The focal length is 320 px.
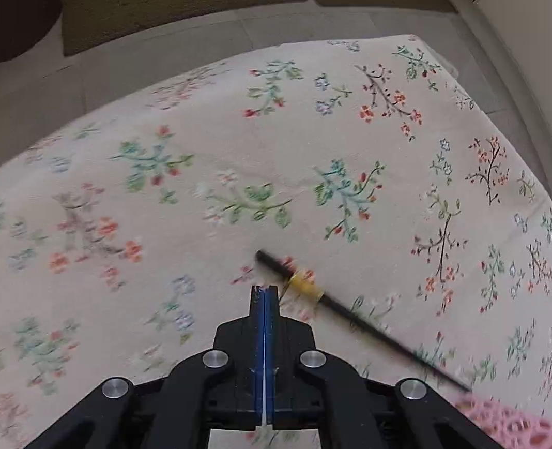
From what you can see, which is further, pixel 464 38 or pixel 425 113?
pixel 464 38

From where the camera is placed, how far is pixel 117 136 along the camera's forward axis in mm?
159

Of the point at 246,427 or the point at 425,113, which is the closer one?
the point at 246,427

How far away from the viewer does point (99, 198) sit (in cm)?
15.5

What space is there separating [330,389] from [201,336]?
11.1cm

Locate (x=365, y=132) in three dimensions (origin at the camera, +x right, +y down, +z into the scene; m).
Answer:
(0.058, -0.059, 0.194)

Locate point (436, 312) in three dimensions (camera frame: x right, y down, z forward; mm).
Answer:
(113, 62, 198)

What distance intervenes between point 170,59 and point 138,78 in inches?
2.49

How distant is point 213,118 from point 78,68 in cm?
45.3

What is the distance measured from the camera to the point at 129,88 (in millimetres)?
446

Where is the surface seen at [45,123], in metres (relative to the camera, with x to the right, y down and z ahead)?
(-0.379, -0.166, 0.406)

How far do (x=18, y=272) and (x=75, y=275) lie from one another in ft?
0.134

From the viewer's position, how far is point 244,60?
189mm

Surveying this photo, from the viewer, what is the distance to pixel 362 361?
0.593 feet

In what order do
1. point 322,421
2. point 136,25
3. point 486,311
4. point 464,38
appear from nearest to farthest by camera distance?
point 322,421 → point 486,311 → point 136,25 → point 464,38

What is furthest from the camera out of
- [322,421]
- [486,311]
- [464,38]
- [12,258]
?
[464,38]

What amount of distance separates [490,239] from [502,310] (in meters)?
0.062

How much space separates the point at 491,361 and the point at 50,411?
1.071 ft

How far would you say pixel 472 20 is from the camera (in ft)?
2.057

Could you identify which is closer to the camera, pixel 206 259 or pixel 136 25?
pixel 206 259

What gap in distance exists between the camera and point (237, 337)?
3.65 inches

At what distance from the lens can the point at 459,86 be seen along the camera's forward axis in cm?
22.2

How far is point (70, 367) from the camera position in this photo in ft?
0.466
